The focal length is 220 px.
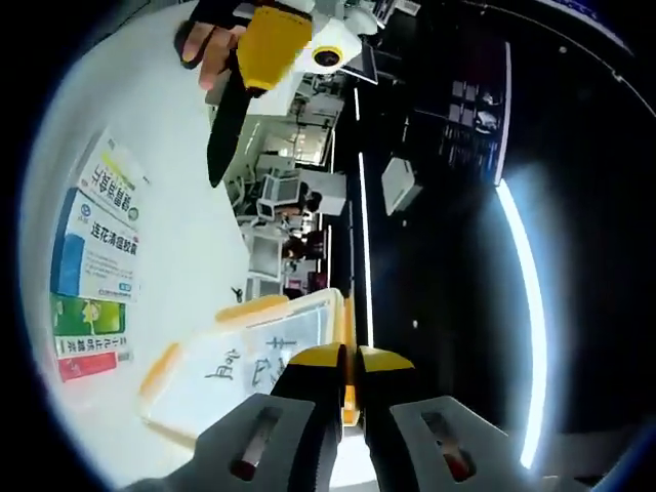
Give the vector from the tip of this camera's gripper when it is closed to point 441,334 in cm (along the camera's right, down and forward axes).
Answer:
(117.4, 101.2, 238.4)

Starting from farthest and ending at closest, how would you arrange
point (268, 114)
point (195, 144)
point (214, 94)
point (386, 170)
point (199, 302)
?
point (386, 170) > point (268, 114) > point (199, 302) > point (195, 144) > point (214, 94)

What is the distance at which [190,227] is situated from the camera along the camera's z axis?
40.2 cm

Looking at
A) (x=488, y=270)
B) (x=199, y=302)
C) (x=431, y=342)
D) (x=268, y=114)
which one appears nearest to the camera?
(x=199, y=302)

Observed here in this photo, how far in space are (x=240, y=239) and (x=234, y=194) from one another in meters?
2.443

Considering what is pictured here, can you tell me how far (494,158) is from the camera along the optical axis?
1.739 feet

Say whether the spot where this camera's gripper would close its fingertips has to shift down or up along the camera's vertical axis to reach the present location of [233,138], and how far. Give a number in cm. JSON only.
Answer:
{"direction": "up", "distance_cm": 14.5}

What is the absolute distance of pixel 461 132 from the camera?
53.0 centimetres

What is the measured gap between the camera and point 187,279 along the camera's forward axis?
0.399 meters

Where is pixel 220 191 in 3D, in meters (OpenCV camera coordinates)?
(-0.397, -0.188, 0.575)

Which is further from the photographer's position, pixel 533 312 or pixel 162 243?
pixel 533 312

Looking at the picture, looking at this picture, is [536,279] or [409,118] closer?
[409,118]

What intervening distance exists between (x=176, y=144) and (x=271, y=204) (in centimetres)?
250.3

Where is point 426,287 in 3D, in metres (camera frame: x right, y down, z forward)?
(1.074, 0.492, 2.880)

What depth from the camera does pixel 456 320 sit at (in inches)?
89.77

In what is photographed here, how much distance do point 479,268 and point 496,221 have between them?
52.0cm

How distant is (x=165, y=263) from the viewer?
302 mm

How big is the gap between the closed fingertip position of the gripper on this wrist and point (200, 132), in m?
0.524

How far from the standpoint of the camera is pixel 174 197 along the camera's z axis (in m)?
0.313

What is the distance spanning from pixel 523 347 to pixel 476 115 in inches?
76.11

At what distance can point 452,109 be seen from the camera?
509 millimetres

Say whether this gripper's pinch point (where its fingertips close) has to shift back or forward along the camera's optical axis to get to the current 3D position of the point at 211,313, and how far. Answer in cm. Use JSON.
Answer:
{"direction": "forward", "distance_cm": 43.7}

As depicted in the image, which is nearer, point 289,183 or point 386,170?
point 289,183

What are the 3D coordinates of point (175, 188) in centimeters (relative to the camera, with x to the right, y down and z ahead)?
(-33.4, -12.3, 31.0)

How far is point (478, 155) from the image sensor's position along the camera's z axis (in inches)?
21.34

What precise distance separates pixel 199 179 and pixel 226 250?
1.156 ft

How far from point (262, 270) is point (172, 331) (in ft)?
5.535
